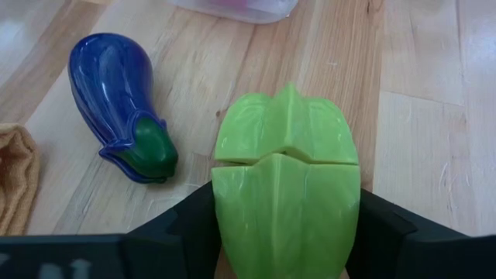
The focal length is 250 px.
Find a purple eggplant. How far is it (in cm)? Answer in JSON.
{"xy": [120, 105], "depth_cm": 10.2}
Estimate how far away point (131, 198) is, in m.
0.113
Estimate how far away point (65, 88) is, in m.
0.138
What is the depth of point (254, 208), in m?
0.077
